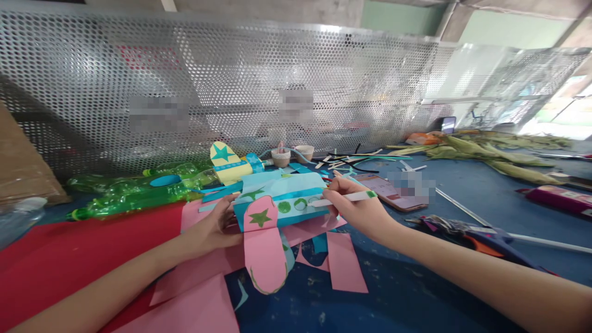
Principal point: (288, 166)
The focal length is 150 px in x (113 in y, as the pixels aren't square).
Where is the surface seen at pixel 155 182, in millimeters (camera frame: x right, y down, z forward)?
(-317, 51, 348)

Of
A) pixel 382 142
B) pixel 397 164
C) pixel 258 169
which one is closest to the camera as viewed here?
pixel 258 169

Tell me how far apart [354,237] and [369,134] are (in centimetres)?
63.2

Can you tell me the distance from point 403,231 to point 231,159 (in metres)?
0.436

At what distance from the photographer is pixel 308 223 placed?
273mm

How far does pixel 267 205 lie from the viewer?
208mm

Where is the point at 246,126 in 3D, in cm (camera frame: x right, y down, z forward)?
(-29.8, -38.1, 104.1)

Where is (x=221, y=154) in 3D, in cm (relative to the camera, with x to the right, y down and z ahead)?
(-20.7, -5.2, 45.7)

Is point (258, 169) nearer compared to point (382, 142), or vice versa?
point (258, 169)

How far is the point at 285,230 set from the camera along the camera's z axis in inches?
10.17

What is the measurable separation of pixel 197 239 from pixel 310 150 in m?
0.438

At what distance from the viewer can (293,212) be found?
0.237 meters

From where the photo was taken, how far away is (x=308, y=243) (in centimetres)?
23.5

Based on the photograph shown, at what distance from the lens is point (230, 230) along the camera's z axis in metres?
0.264

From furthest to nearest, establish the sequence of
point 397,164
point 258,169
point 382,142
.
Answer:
point 382,142 → point 397,164 → point 258,169

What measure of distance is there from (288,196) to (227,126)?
1.062 metres

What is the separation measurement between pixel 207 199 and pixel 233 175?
4.29 inches

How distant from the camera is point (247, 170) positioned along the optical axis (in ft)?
1.448

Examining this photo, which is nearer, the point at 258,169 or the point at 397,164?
the point at 258,169

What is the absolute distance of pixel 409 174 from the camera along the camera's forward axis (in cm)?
39.3

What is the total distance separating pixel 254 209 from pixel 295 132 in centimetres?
72.4

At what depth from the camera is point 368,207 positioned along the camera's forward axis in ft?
0.601

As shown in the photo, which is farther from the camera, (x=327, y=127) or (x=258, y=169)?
(x=327, y=127)
